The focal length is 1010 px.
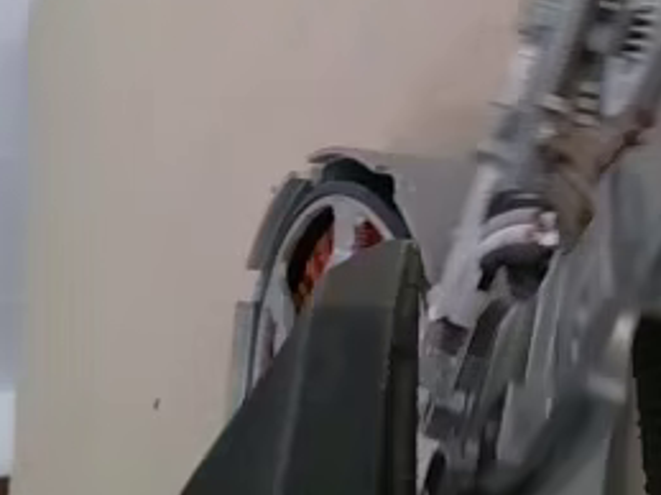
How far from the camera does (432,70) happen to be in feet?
0.625

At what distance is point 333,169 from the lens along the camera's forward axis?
0.157m

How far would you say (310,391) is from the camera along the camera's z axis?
71 mm

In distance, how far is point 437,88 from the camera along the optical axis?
0.189 meters

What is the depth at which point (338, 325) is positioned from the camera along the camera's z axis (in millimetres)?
77

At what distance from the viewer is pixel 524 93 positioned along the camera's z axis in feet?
0.364

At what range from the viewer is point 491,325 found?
0.354ft

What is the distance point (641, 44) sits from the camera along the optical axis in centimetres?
8.7
